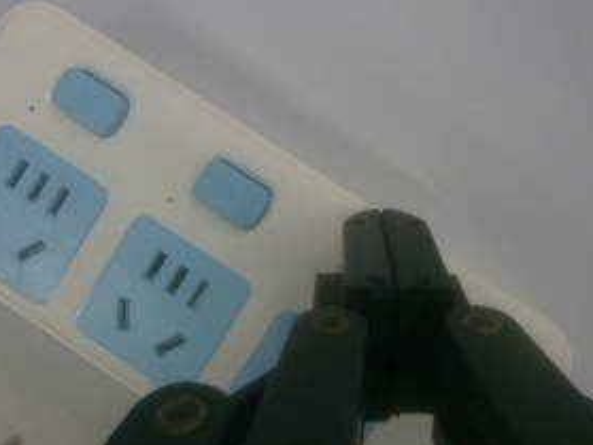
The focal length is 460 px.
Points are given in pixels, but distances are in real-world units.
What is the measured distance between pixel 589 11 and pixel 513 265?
0.256ft

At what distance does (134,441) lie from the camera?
0.177 feet

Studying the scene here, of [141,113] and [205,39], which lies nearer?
[141,113]

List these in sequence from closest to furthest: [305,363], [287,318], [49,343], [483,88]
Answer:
[305,363] < [287,318] < [483,88] < [49,343]

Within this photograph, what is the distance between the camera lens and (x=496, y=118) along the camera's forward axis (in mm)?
132

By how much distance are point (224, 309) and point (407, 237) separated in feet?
0.166

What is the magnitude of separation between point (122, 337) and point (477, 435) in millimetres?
89

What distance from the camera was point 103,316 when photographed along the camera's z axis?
118 mm

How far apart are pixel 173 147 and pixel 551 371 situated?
0.305ft

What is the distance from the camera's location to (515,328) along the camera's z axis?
2.61 inches

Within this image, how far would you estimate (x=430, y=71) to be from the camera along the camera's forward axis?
13.4cm

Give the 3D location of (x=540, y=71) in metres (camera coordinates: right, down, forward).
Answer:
(0.072, -0.045, 0.129)

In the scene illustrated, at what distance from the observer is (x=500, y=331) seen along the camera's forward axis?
66 mm

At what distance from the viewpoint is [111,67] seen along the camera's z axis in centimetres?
11.7

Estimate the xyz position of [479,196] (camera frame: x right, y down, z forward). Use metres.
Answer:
(0.054, -0.008, 0.133)

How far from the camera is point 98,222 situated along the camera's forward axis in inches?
4.64

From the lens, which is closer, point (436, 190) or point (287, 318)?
point (287, 318)

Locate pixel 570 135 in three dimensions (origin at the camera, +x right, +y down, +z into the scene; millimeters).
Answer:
(81, -26, 129)

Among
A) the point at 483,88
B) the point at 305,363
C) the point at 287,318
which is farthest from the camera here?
the point at 483,88

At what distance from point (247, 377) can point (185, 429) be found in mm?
60

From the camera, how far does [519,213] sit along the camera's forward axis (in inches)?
5.18

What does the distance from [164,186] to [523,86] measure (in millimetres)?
105

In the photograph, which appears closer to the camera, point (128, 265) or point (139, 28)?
point (128, 265)
